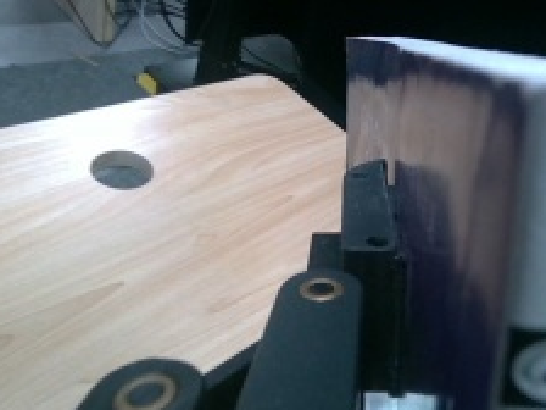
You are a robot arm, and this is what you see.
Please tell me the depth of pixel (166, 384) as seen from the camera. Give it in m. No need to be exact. ~0.06 m.
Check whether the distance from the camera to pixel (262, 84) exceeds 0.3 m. Yep.
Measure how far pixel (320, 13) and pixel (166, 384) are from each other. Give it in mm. ~1657 mm.
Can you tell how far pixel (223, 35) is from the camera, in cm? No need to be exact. ~157 cm.
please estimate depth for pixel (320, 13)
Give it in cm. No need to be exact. ~160 cm.
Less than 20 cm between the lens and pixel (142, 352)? Nope.
